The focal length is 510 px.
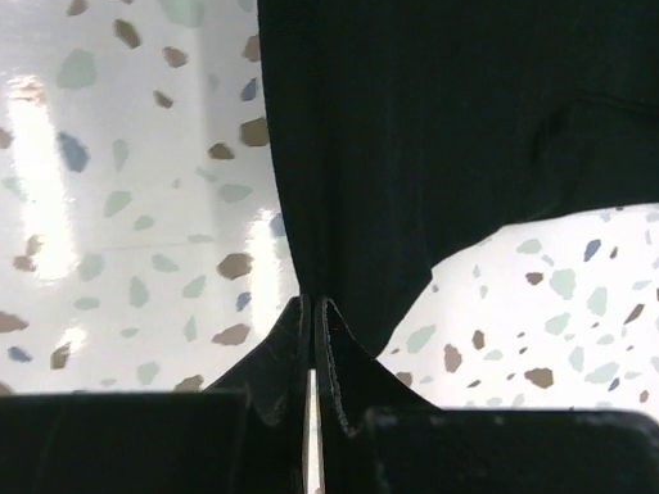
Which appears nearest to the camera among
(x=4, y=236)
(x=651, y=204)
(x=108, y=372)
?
(x=4, y=236)

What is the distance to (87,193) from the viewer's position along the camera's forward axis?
0.241 meters

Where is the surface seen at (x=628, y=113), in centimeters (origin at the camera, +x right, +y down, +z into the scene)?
(16.7, -7.5, 28.4)

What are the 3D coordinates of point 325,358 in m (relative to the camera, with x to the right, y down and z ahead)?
(-0.001, 0.022, 0.099)

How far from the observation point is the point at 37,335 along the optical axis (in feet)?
0.831

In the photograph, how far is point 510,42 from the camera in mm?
259

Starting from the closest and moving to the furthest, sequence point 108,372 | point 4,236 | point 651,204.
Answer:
1. point 4,236
2. point 108,372
3. point 651,204

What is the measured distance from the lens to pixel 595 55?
271 millimetres

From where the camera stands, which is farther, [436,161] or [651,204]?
[651,204]

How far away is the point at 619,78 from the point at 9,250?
32.9cm

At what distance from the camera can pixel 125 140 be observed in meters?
0.239

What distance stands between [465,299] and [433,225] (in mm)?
58

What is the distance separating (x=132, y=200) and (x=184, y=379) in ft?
0.338

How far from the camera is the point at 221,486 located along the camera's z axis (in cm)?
3.4

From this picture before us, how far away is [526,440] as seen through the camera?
0.106ft

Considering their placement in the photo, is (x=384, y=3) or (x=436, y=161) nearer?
(x=384, y=3)

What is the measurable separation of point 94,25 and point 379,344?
0.221 metres

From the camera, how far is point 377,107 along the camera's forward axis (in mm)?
255

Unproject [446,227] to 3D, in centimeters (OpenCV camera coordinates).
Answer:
(6.5, -1.1, 28.5)

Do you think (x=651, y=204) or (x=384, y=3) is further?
(x=651, y=204)

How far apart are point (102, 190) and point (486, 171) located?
0.199m

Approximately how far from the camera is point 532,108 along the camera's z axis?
272 mm

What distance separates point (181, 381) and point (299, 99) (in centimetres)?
16.6
